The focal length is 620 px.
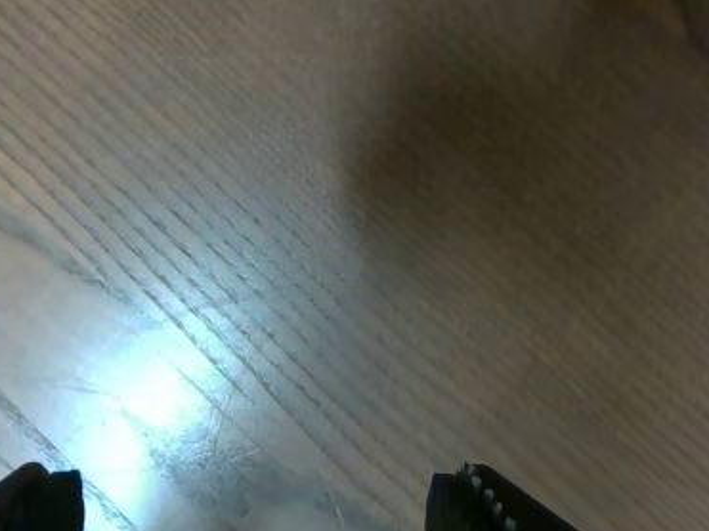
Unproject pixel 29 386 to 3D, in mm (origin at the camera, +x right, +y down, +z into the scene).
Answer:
(-123, 46, 219)

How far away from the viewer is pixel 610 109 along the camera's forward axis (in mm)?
211

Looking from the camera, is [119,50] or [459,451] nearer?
[119,50]

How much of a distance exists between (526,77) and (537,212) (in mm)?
43

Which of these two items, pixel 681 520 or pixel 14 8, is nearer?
pixel 14 8

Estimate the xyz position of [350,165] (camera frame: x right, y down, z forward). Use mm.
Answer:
(-2, -33, 211)

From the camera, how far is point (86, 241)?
212mm

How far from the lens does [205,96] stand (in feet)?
0.68

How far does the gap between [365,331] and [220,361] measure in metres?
0.05

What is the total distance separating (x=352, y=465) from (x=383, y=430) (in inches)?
0.68

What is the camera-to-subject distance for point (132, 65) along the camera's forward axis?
20.4 cm

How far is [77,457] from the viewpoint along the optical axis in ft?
0.73

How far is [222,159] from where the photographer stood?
0.21m

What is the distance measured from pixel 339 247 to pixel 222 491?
10.2cm

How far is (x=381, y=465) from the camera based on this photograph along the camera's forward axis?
22.6 cm

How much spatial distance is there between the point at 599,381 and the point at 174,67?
0.585 feet

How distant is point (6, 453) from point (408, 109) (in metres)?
0.20

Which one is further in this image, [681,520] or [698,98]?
[681,520]

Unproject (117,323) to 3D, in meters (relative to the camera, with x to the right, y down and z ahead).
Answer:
(-0.087, 0.021, 0.216)

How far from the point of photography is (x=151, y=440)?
0.22m

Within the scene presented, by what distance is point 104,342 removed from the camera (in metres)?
0.22
